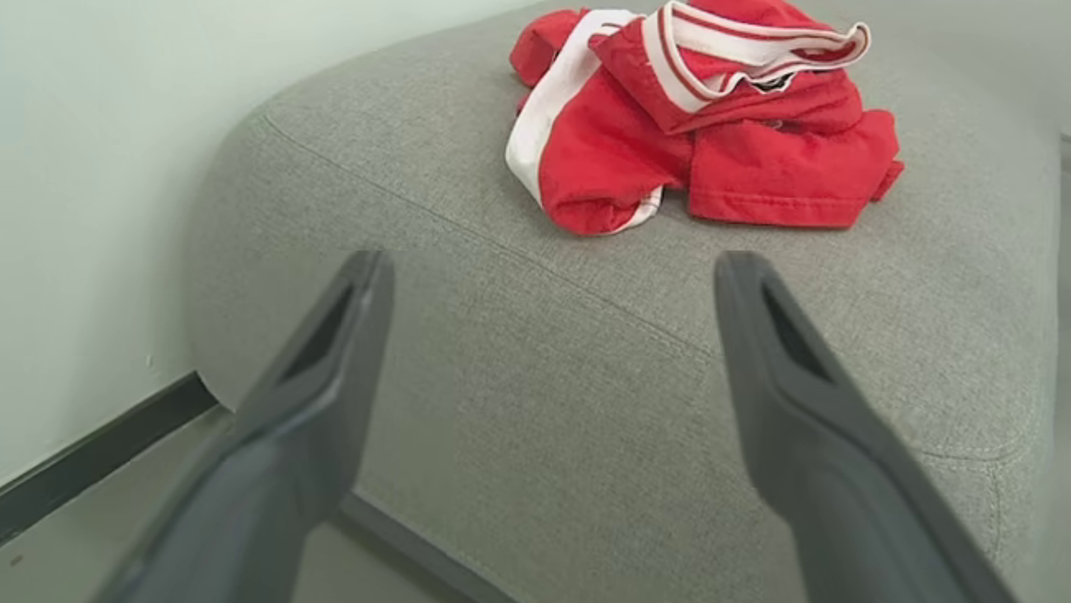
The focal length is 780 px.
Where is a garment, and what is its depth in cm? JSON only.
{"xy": [694, 98], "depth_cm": 41.5}
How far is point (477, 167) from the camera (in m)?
0.468
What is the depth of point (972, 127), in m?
0.666
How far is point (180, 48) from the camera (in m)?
0.508
